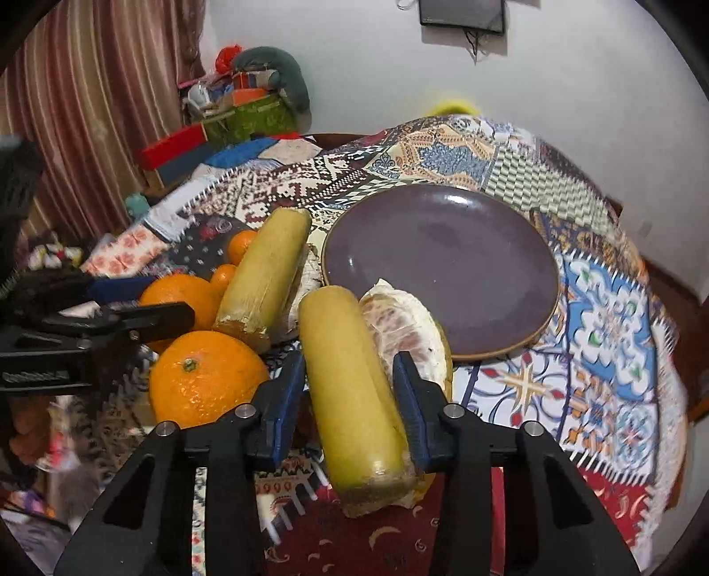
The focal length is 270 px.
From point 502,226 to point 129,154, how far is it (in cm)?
191.3

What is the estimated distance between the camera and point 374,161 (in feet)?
1.234

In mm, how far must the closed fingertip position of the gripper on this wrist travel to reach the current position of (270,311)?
55

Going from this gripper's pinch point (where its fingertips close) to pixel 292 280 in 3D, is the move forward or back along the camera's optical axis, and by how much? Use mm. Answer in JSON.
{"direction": "forward", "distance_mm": 46}

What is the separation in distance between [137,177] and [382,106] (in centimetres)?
151.2

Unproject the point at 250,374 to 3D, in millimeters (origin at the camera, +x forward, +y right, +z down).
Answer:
(116, -44, 37)

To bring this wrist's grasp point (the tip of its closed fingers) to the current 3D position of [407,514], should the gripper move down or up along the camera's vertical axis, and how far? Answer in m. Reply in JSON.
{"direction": "down", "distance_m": 0.063}

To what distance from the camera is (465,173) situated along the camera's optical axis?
0.359m

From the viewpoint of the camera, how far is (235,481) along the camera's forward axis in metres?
0.050

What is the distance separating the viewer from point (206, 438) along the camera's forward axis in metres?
0.065

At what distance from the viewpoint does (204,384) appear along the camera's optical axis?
10.1cm

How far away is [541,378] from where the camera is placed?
133 mm

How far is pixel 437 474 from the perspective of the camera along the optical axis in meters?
0.105

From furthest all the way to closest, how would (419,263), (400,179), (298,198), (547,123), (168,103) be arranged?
1. (168,103)
2. (547,123)
3. (400,179)
4. (298,198)
5. (419,263)

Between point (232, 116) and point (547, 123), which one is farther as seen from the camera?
point (232, 116)

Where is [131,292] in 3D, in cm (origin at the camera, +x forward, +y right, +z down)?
(14.7, -14.8, -0.1)

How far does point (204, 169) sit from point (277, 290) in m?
0.932

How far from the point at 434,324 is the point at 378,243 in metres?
0.113

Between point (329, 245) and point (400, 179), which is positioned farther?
point (400, 179)

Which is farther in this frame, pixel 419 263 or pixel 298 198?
pixel 298 198

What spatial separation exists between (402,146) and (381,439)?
42.5 centimetres

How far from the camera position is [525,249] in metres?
0.200

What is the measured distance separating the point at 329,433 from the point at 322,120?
1.753 m

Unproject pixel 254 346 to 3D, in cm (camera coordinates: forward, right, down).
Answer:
(14.1, -5.0, 2.8)

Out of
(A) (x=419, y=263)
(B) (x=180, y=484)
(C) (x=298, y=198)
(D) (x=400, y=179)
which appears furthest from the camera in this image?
(D) (x=400, y=179)

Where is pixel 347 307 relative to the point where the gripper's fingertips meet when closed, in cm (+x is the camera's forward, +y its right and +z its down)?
(0.6, 0.0, -3.0)

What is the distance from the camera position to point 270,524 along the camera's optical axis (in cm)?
9.0
